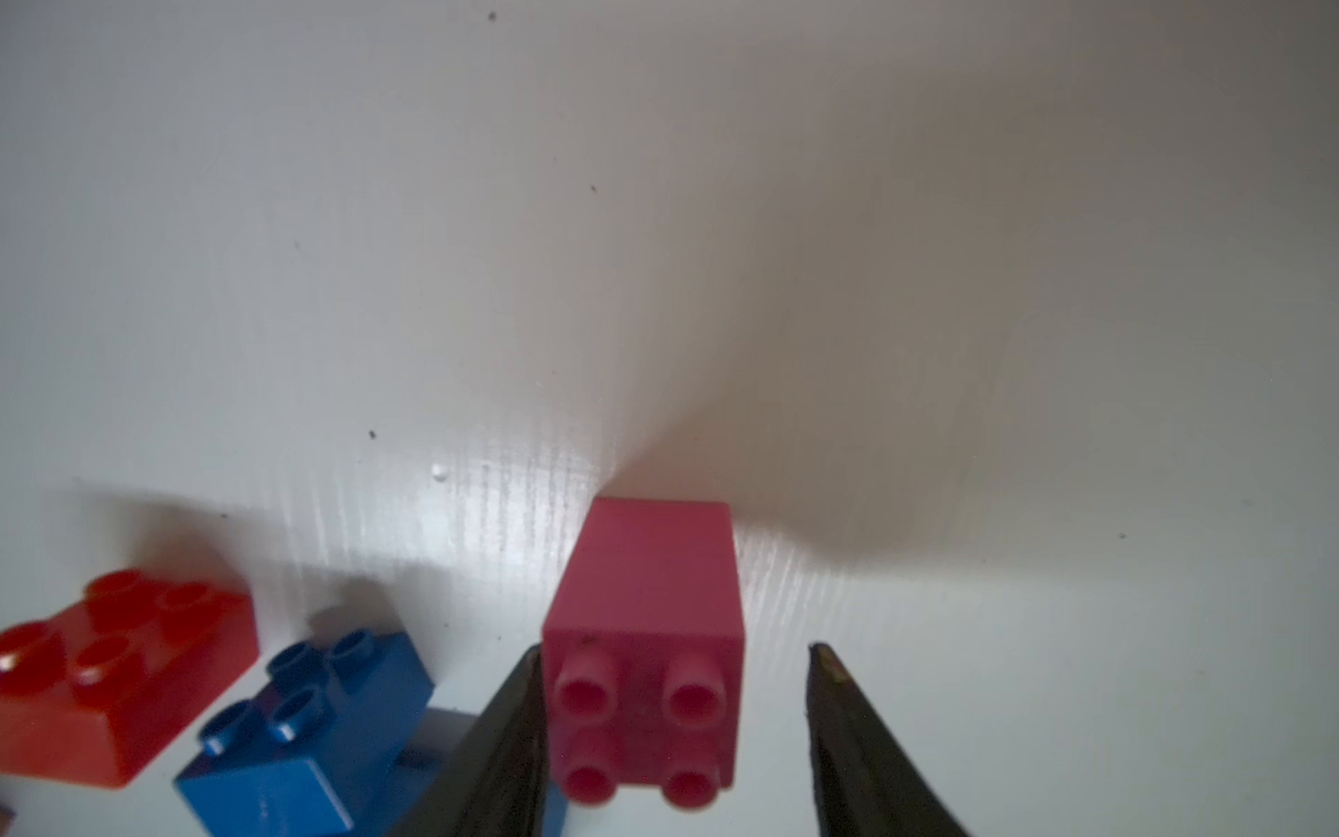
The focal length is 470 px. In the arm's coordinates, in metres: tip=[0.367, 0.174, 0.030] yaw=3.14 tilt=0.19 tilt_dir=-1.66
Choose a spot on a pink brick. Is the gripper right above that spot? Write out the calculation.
Pink brick: pixel (646, 573)
Spot straight below the gripper: (680, 679)
Offset right in the picture ≈ -0.006 m
Offset up in the picture ≈ 0.026 m
Picture right, in the arm's axes = (cos(yaw), sin(yaw)) = (cos(3.14), sin(3.14)) = (-1.000, 0.002)
Picture up, in the arm's axes = (-sin(yaw), cos(yaw)) = (-0.002, -1.000)
Move = offset right × picture right + offset up × picture up = -0.006 × (-1.000, 0.002) + 0.026 × (-0.002, -1.000) = (0.006, -0.026) m
Goal = tip + move = (0.367, 0.174) + (0.006, -0.026) = (0.373, 0.148) m
Length of the move = √(0.006² + (-0.026)²) = 0.027 m
Lined up (within 0.02 m)? 0.027 ≥ 0.02, so no
